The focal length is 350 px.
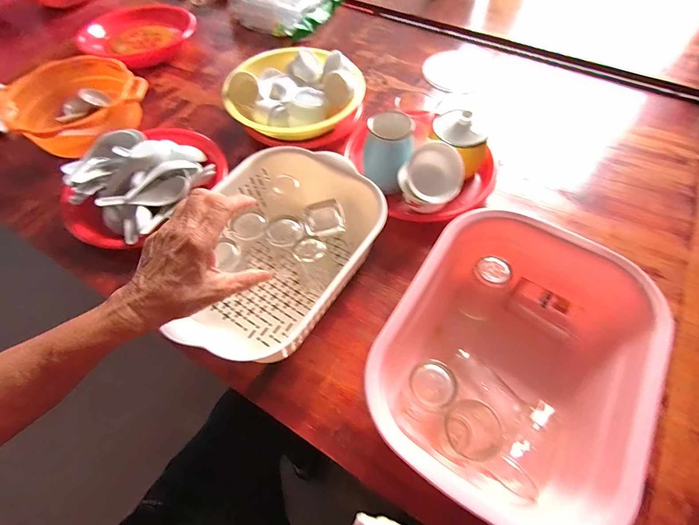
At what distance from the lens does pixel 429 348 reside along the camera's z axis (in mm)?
448

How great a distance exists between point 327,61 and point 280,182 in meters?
0.329

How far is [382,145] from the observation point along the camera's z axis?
0.522 m

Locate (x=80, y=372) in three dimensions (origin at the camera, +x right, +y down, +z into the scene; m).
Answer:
(-0.227, 0.093, 0.295)

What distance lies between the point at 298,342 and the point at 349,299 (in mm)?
98

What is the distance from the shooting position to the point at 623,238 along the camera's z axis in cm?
52.8

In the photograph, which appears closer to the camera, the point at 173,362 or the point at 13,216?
the point at 173,362

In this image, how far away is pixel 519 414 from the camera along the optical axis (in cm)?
37.5

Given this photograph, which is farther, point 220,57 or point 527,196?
point 220,57

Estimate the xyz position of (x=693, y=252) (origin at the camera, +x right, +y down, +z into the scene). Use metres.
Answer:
(0.507, -0.015, 0.514)

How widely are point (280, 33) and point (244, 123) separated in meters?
0.386

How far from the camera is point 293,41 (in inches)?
32.28

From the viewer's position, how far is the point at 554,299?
0.423 metres

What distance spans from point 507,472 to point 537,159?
0.498 m

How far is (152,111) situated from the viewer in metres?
0.737

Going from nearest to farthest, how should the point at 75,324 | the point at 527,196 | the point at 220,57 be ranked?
the point at 75,324, the point at 527,196, the point at 220,57

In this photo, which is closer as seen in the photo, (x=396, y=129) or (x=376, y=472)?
(x=376, y=472)

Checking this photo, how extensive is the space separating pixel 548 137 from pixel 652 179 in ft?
0.591

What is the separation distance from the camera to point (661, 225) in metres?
0.532

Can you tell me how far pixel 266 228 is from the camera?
0.466 m

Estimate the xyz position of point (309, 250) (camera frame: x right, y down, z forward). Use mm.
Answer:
(-50, -15, 435)

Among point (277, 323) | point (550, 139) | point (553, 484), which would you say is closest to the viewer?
point (553, 484)

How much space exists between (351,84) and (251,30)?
46.7cm
